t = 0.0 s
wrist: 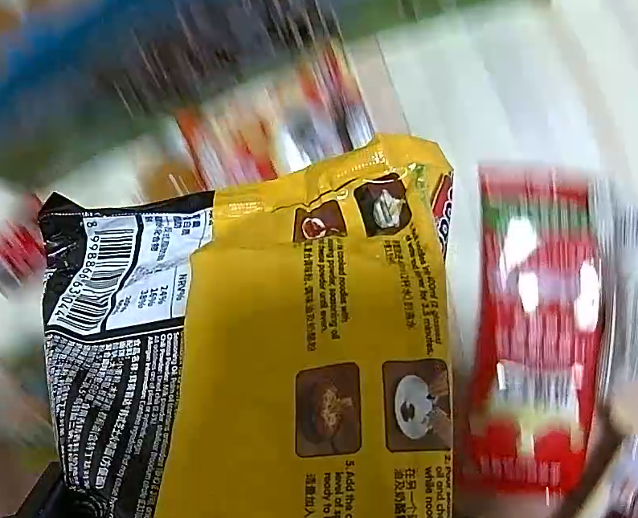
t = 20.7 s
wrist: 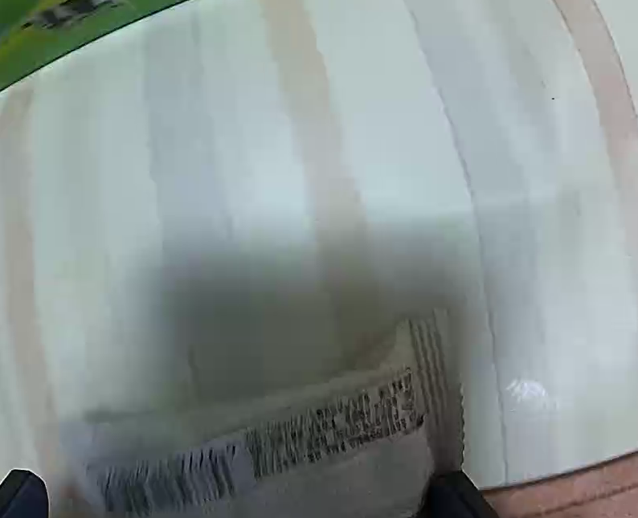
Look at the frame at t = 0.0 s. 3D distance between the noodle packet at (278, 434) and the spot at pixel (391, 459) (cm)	1.9
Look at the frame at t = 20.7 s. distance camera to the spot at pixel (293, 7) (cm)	14.9
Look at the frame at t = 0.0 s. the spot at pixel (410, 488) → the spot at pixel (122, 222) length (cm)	8.5
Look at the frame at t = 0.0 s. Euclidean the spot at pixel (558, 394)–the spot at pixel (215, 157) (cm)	18.3
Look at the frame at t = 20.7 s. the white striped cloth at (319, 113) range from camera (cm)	14.1
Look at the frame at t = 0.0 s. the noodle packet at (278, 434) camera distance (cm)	7.9
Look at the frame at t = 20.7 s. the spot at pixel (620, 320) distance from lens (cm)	12.0
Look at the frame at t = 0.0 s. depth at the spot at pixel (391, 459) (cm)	7.5
